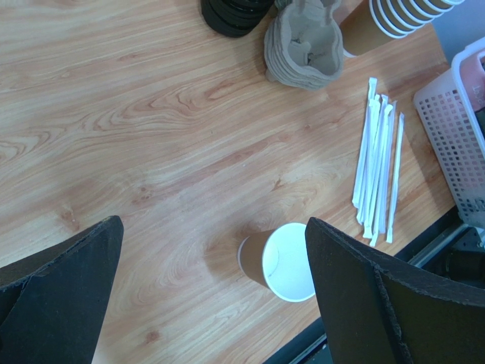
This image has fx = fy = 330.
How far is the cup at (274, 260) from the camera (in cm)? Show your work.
Physical span ≈ 7.4 cm
Edge pixels: (270, 230), (279, 297)
Span in pixels = √((279 − 270)² + (297 − 230)²) = 68 px
Depth = focal length × physical span / span in pixels = 330 × 7.4 / 68 = 35.9 cm
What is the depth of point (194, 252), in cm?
42.5
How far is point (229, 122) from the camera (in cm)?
46.8
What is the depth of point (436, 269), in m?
0.581
